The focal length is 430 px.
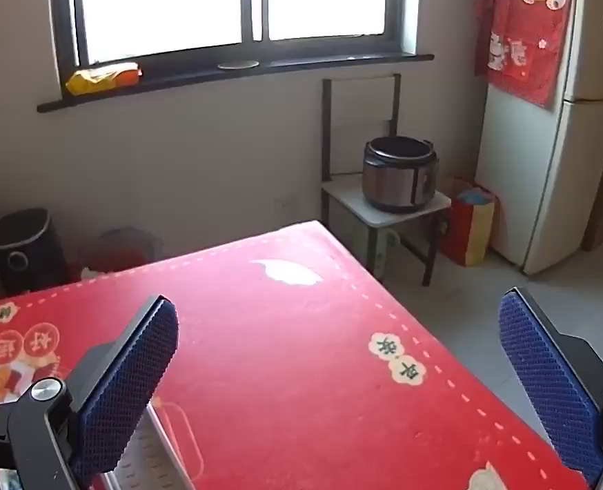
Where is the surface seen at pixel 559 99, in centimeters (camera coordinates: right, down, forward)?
(100.4, -54.2, 136.5)

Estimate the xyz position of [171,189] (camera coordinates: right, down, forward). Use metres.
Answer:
(-0.472, -0.191, 1.484)

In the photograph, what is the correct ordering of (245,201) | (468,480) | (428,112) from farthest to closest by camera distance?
(428,112), (245,201), (468,480)

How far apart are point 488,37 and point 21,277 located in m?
2.04

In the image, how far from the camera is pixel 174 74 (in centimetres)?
130.9

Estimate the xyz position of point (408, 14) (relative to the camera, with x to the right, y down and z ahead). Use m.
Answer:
(0.453, -0.986, 1.600)

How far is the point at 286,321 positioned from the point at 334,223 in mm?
1211

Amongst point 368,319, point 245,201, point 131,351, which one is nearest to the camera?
point 131,351

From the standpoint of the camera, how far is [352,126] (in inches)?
66.22

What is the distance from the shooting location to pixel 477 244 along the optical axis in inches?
74.17

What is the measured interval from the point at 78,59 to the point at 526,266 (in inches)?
79.70

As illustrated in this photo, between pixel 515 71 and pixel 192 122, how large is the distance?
1313 millimetres

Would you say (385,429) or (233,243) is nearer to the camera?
(385,429)

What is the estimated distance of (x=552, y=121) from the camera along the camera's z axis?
1427 mm

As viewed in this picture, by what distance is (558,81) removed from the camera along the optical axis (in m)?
1.34

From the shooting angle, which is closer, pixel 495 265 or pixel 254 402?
pixel 254 402

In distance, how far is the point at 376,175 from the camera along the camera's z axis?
145.6 cm

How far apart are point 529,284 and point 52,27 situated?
7.059 ft

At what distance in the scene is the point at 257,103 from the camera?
57.58 inches

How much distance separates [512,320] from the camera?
108mm

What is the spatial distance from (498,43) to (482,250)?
0.96 metres

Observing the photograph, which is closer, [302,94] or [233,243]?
[233,243]

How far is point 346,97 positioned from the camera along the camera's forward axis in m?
1.60
